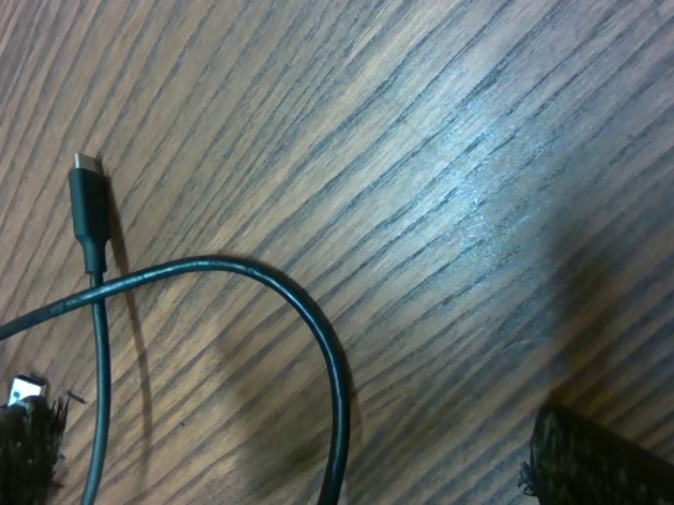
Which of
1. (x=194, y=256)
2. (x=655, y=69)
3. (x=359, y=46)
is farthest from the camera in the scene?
(x=194, y=256)

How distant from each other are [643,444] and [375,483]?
6.4 cm

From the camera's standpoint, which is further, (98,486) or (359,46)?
(98,486)

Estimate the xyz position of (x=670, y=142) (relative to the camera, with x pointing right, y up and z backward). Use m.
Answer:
(0.068, 0.022, -0.101)

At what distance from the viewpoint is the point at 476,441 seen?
4.67 inches

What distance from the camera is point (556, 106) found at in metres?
0.108

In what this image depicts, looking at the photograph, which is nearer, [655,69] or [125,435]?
[655,69]

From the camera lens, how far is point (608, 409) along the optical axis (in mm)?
108

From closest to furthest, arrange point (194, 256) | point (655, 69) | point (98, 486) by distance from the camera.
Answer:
point (655, 69), point (194, 256), point (98, 486)

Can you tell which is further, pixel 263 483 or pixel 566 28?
pixel 263 483

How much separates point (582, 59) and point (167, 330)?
5.35 inches

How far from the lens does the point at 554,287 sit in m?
0.110

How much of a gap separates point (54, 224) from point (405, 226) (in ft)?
0.432

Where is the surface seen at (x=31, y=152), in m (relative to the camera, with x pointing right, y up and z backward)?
(-0.117, 0.038, -0.172)

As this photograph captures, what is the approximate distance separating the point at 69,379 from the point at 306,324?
104mm

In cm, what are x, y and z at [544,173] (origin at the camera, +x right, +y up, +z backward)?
(4.6, 1.8, -11.0)

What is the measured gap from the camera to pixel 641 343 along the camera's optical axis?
0.344ft

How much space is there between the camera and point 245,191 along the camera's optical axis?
0.455 feet

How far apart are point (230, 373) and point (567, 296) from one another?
9.5cm

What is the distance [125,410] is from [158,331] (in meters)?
0.034

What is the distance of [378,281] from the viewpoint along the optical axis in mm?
125

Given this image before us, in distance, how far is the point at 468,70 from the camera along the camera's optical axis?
114mm

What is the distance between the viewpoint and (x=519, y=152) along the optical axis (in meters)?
0.111
